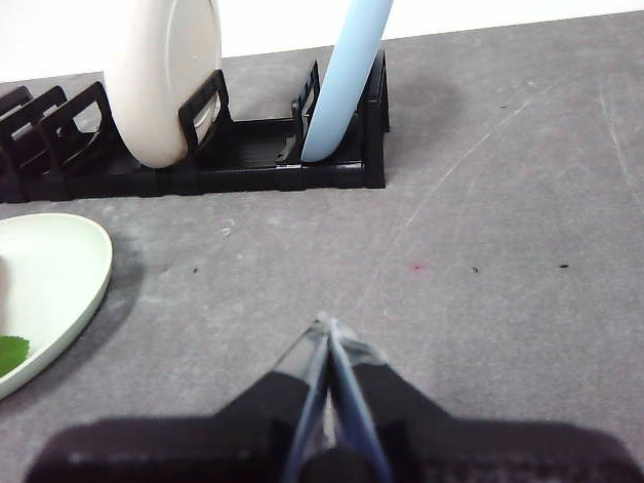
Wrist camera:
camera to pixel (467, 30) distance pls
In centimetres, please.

approximately 68.9 centimeters

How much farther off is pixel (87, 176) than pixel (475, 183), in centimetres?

approximately 6.1 centimeters

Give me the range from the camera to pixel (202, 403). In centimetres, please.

approximately 24.8 centimeters

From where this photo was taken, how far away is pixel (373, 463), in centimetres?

approximately 7.6 centimeters

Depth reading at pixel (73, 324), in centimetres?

approximately 27.7 centimeters

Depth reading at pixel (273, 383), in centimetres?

approximately 9.1 centimeters

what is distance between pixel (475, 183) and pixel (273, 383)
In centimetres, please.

approximately 32.1 centimeters

